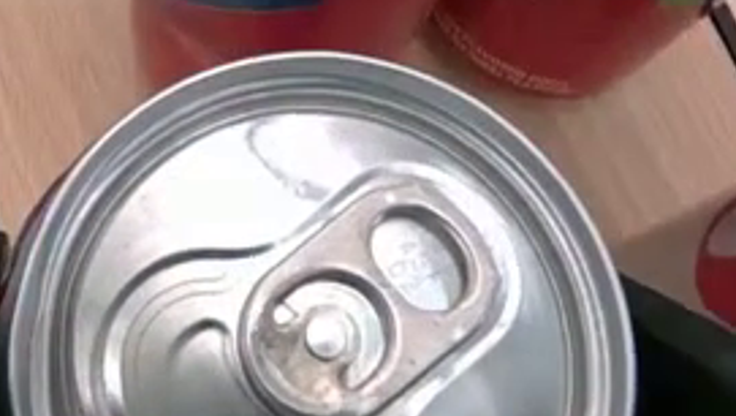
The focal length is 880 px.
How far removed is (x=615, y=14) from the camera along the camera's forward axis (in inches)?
7.34

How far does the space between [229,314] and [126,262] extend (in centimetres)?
1.0

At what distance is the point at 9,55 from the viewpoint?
20.6 centimetres

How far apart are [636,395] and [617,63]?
13.9 centimetres

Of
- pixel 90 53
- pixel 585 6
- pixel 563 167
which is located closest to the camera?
pixel 585 6

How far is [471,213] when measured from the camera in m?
0.085

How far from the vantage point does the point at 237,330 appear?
77 millimetres

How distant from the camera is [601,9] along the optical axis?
185mm

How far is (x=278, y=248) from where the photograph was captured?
0.081 metres

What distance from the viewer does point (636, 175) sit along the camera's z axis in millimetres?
237

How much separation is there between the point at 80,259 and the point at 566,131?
177 mm

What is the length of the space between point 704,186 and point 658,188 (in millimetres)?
12

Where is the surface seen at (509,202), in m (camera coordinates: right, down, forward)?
(0.013, -0.001, 0.087)

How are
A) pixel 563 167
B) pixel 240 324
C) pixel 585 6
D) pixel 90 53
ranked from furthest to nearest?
pixel 563 167 → pixel 90 53 → pixel 585 6 → pixel 240 324

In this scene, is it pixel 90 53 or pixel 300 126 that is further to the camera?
pixel 90 53

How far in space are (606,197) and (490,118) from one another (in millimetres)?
152

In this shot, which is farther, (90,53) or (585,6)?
(90,53)

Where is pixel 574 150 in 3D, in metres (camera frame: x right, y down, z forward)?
(0.051, -0.015, 0.235)

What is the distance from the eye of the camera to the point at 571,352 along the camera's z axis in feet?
0.272

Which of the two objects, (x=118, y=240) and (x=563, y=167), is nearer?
(x=118, y=240)

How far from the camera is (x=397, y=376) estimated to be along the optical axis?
0.078 meters

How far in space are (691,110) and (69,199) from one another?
20.2cm

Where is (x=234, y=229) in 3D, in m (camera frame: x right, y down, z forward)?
(-0.012, 0.002, 0.081)
